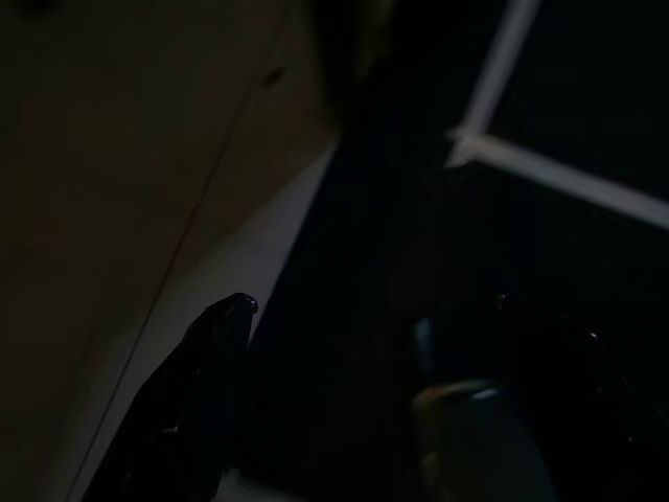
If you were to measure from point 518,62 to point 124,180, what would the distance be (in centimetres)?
72.7

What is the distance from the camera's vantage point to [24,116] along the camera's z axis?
2.623ft

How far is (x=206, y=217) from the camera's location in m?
0.76

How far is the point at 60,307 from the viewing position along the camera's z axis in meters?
0.78

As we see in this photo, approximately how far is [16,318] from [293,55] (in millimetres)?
713

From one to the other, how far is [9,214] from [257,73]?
54.3 centimetres

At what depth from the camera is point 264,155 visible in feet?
2.50

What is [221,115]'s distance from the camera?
0.78 metres

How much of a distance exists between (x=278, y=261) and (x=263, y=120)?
0.866 feet

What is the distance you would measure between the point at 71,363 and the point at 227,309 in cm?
83.6

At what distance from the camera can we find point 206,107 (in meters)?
0.78

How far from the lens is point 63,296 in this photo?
2.559 ft

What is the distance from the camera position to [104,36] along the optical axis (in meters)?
0.81

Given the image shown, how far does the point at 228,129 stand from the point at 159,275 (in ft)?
0.97

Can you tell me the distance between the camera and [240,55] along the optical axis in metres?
0.79

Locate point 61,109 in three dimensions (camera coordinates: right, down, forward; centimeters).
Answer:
(-53.2, -26.4, 79.8)

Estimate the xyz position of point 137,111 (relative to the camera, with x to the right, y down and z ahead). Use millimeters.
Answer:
(-381, -257, 790)

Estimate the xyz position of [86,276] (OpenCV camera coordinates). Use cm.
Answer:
(-47.1, 5.4, 77.8)
